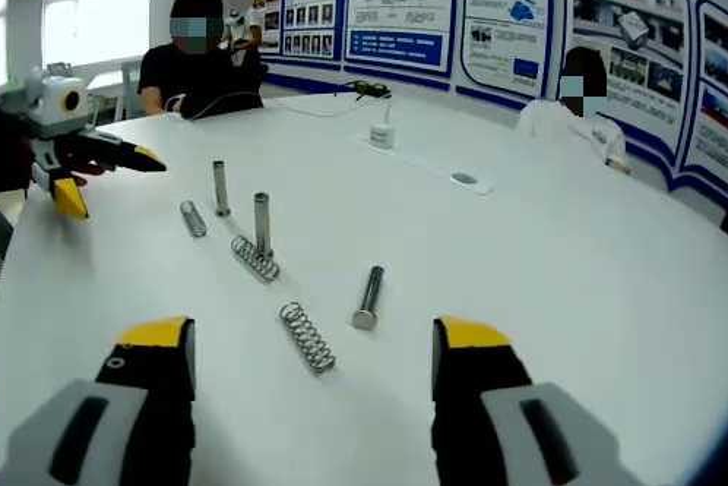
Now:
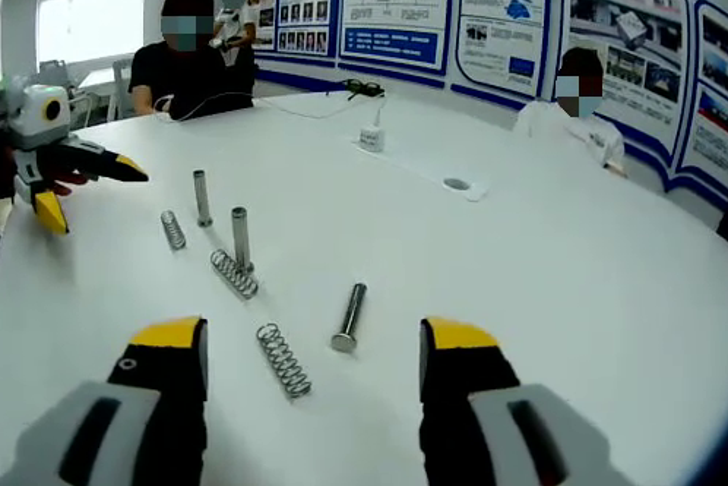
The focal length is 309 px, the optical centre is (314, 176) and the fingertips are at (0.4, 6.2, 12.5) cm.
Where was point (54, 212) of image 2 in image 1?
[74, 198]
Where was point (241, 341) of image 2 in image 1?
[265, 321]
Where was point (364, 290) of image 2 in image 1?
[382, 272]
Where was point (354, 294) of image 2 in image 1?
[372, 276]
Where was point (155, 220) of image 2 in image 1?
[174, 209]
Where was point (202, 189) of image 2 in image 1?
[221, 180]
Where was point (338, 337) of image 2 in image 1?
[359, 314]
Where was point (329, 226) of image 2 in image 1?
[345, 215]
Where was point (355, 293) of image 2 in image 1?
[373, 275]
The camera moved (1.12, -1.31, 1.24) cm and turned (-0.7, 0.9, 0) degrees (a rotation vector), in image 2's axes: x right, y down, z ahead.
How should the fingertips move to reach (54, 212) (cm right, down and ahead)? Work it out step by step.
Same point in image 1: (74, 198)
Lens distortion: too large to triangulate
Depth ~ 17.6 cm
Right of the camera ~ -20.3 cm
Down from the camera ~ 2.8 cm
Offset = (right, down, depth) - fingertips = (-20.3, 2.8, 17.6) - (0.4, 6.2, 12.5) = (-20.7, -3.4, 5.1) cm
Would closing now pinch that exact spot? no
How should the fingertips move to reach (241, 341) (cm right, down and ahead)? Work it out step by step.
Same point in image 1: (265, 321)
Lens distortion: too large to triangulate
Depth ~ 17.8 cm
Right of the camera ~ -4.8 cm
Down from the camera ~ 10.8 cm
Offset = (right, down, depth) - fingertips = (-4.8, 10.8, 17.8) - (0.4, 6.2, 12.5) = (-5.2, 4.6, 5.3) cm
Would closing now pinch that exact spot? no
